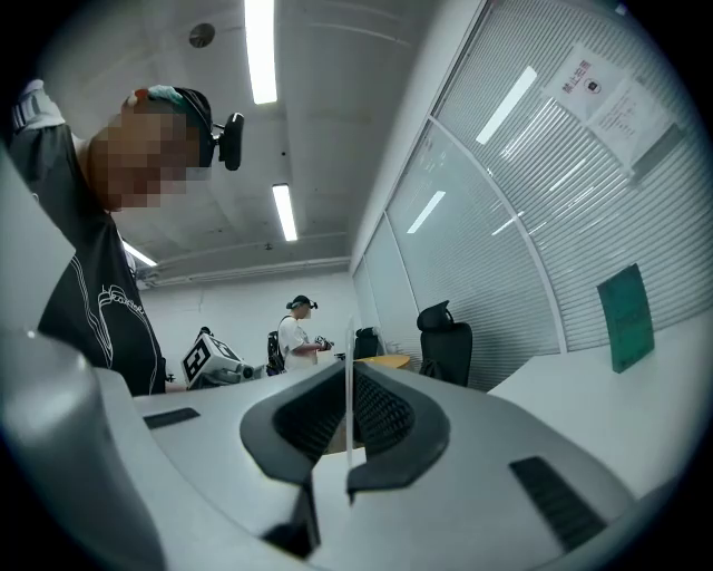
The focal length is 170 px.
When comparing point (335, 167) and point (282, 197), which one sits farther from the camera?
point (335, 167)

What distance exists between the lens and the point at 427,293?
142.7 cm

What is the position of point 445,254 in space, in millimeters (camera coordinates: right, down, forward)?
(673, -195, 1160)

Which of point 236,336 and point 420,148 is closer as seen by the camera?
point 420,148

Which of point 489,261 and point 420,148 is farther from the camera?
point 420,148

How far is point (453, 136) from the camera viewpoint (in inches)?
31.89

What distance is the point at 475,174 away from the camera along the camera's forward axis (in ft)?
2.52

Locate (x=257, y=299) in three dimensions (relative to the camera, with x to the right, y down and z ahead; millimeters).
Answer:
(-2217, 422, 3541)

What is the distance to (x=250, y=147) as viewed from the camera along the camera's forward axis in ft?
6.23

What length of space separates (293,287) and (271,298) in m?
0.57

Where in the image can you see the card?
(349,415)

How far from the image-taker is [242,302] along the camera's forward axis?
3.45m

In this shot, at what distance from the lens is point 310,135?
6.124 ft

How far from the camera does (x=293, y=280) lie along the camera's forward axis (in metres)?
3.84

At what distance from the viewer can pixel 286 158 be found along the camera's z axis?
2.26 metres

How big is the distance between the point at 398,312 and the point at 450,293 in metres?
0.91

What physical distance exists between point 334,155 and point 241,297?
3519mm

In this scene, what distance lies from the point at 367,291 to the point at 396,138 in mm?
2372
